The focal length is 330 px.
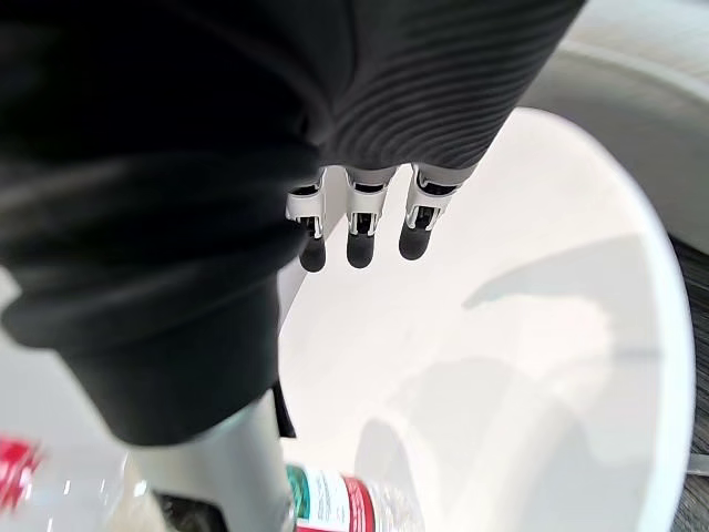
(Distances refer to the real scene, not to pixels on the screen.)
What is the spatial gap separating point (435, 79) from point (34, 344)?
8.0 cm

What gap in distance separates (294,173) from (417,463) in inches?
9.31

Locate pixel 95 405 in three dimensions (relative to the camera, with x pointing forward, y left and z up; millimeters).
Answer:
(63, 47, -24)

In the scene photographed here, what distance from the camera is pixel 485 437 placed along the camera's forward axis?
0.21m

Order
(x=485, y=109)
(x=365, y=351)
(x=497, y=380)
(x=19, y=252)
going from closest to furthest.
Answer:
(x=19, y=252) → (x=485, y=109) → (x=497, y=380) → (x=365, y=351)

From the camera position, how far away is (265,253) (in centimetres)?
5.9

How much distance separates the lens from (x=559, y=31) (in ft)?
0.20

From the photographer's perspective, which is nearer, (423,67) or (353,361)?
(423,67)

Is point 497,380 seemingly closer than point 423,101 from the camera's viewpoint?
No

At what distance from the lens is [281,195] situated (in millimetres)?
62

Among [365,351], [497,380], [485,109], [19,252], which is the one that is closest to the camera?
[19,252]

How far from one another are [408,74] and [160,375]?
2.61 inches

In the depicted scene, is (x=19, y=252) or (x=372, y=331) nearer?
(x=19, y=252)

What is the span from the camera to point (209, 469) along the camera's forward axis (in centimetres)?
6.8

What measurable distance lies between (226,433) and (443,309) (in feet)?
0.78

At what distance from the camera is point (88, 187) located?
0.05 metres

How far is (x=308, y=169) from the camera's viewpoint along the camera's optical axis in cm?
6.3

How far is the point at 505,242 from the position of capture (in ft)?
0.85

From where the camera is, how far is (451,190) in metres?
0.12

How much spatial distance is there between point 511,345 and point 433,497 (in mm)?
112

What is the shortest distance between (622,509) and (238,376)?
5.80 inches

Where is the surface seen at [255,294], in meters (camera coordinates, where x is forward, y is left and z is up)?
(0.061, 0.016, -0.003)

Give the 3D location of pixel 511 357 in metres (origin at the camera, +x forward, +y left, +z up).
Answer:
(0.227, -0.112, -0.053)
